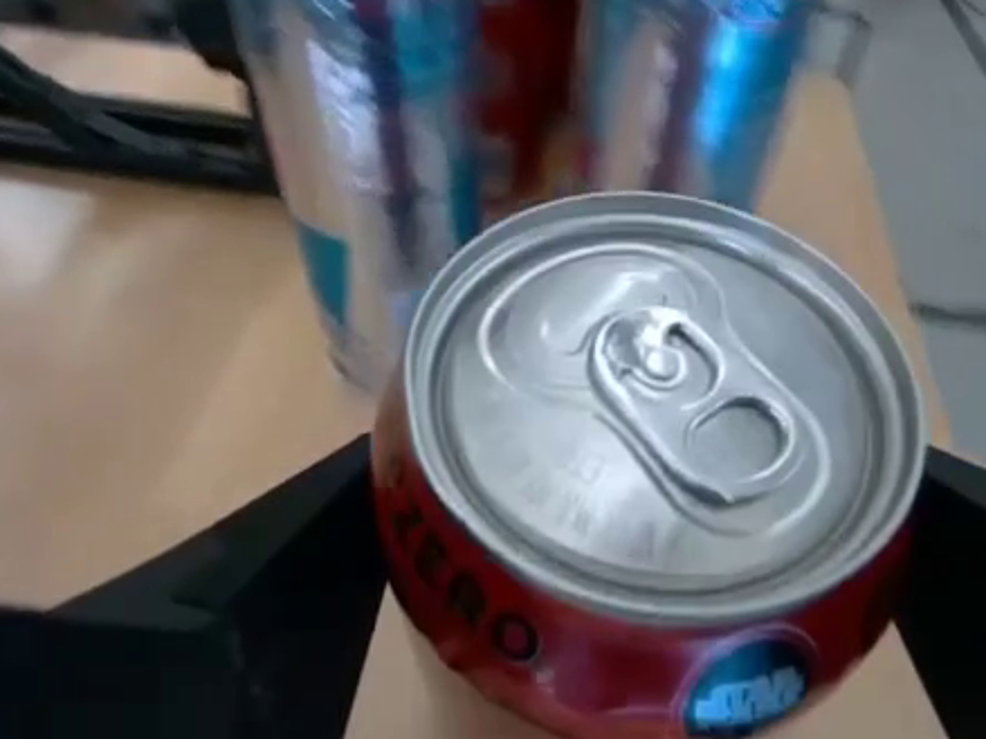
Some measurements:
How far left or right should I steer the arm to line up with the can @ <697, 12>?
1.8 cm to the right

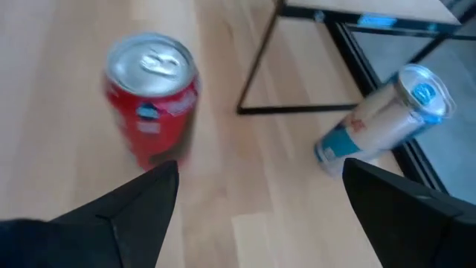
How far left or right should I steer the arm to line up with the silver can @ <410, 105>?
12.2 cm to the right

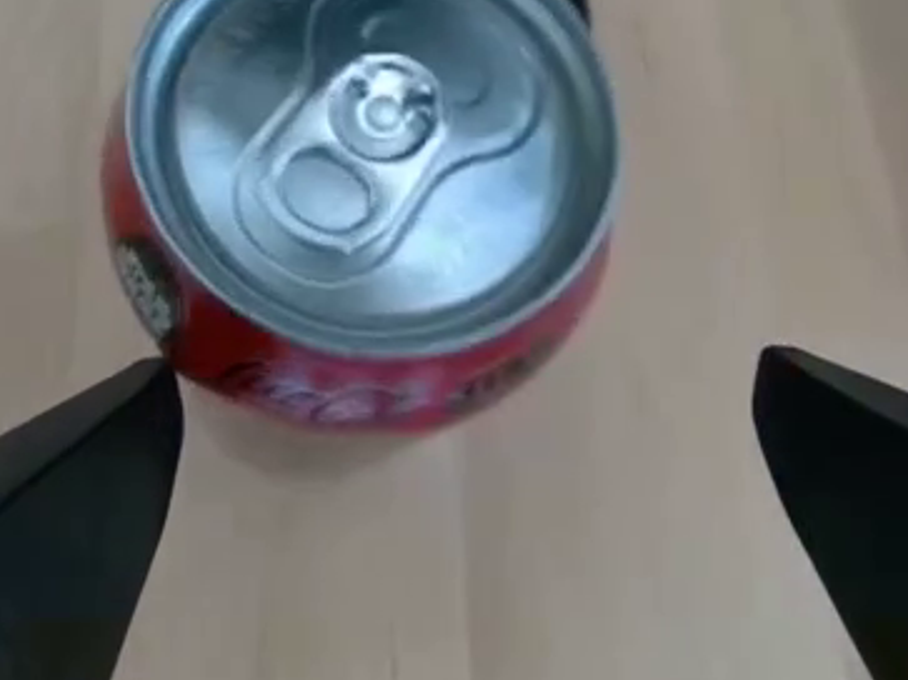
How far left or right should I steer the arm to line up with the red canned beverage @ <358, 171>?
1.5 cm to the left

